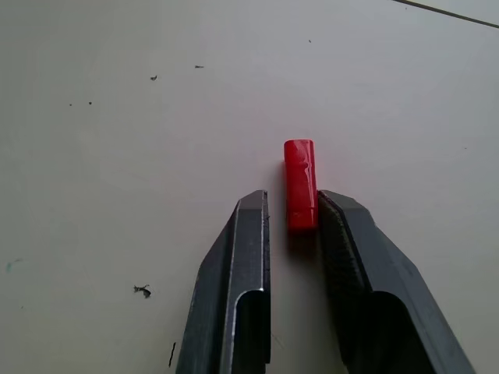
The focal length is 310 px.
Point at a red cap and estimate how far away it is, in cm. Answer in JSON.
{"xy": [300, 185], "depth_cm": 9.6}
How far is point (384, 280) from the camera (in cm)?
6.1
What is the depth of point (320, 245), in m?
0.097
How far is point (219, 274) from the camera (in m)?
0.064
